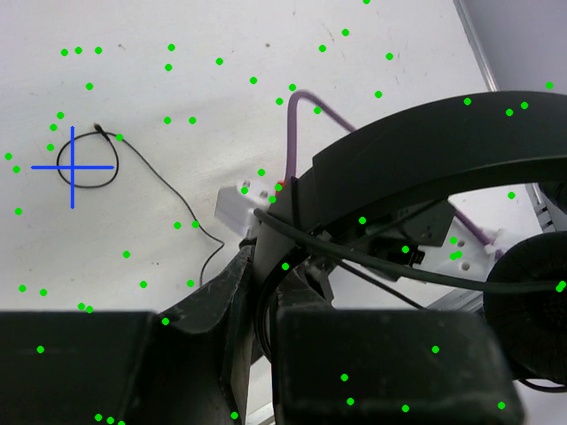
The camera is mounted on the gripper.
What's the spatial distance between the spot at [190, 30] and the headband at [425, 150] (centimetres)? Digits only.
51.4
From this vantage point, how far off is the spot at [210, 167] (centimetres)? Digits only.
48.7
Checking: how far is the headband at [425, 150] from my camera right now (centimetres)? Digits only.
7.1
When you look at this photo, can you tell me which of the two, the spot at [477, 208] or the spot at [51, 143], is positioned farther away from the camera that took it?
spot at [477, 208]
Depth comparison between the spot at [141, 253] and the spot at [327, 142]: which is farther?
spot at [327, 142]
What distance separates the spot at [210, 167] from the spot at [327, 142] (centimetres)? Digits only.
18.7
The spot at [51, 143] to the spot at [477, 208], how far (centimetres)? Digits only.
67.6
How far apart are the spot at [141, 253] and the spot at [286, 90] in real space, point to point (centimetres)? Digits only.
31.7
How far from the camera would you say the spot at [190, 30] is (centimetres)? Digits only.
49.2
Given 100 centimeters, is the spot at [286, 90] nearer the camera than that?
yes
